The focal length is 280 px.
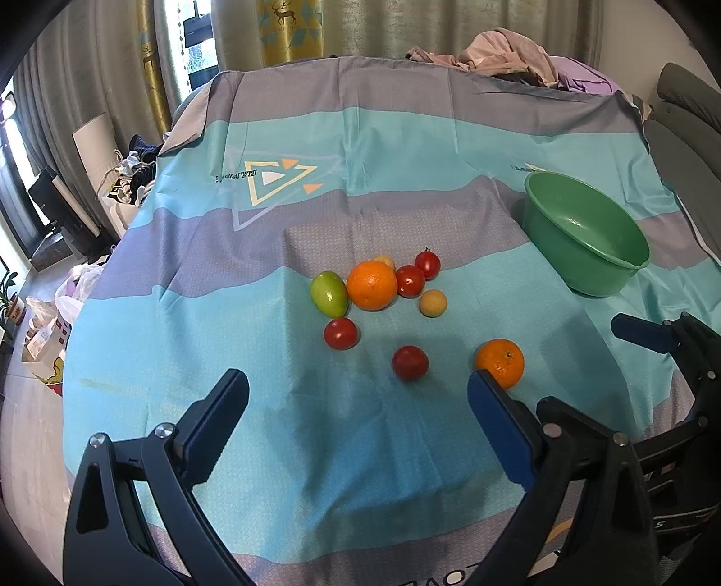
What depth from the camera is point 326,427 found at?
6.83 inches

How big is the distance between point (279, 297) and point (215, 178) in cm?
34.8

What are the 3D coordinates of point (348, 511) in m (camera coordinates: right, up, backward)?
(-0.008, -0.126, -0.125)

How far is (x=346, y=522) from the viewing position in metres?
0.121

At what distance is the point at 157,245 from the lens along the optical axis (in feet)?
0.996

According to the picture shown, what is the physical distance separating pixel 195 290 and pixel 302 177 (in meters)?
0.261

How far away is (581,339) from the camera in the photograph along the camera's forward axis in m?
0.199

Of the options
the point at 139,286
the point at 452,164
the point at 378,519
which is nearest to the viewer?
the point at 378,519

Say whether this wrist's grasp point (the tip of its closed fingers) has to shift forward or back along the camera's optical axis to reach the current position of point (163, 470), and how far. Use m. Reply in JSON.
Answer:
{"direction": "back", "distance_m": 0.084}

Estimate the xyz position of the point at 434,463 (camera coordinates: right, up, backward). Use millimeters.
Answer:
(47, -109, -150)

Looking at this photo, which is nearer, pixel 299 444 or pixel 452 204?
pixel 299 444

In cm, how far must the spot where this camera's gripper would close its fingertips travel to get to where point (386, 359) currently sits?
10.0

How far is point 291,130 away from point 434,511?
58.5cm

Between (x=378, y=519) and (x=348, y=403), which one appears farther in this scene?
(x=348, y=403)

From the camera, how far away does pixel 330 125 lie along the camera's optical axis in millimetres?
457

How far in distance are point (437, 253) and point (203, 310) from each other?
0.261 meters

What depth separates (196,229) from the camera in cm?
33.9

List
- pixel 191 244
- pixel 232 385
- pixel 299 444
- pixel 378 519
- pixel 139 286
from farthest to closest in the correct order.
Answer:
pixel 191 244
pixel 139 286
pixel 299 444
pixel 378 519
pixel 232 385

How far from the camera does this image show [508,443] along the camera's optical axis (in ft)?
0.228

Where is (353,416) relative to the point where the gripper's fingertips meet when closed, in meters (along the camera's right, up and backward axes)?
(-0.005, -0.053, -0.055)

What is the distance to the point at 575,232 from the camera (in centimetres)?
33.0

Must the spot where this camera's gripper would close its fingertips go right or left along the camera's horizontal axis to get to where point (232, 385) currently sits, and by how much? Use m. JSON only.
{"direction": "left", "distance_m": 0.048}

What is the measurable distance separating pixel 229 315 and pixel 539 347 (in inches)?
11.44

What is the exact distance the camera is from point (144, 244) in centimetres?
31.4

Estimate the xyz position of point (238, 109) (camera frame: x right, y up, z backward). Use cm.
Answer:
(-25.6, 38.5, -43.6)

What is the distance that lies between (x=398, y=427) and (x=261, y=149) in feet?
1.675

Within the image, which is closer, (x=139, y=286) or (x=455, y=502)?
(x=455, y=502)
